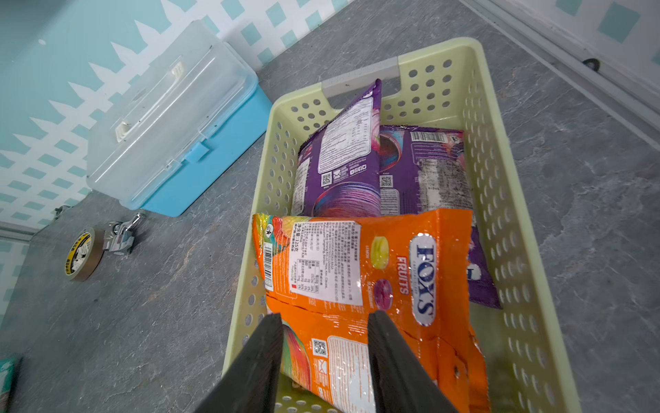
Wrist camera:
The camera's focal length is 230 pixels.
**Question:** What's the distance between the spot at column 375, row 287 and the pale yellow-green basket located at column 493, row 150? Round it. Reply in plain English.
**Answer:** About 13 cm, straight-line.

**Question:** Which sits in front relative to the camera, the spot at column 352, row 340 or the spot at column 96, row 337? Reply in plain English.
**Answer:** The spot at column 352, row 340 sits closer.

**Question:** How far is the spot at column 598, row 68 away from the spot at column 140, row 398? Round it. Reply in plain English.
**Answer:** Around 68 cm.

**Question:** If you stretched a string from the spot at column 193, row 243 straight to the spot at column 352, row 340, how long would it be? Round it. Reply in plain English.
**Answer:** Close to 32 cm.

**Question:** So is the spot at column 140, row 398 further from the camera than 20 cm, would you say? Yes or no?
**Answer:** Yes.

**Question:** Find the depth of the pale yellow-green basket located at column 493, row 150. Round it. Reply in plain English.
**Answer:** Around 17 cm.

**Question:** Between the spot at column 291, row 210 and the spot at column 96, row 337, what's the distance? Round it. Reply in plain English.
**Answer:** Around 41 cm, point to point.

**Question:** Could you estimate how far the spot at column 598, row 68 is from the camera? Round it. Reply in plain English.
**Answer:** I'd estimate 27 cm.

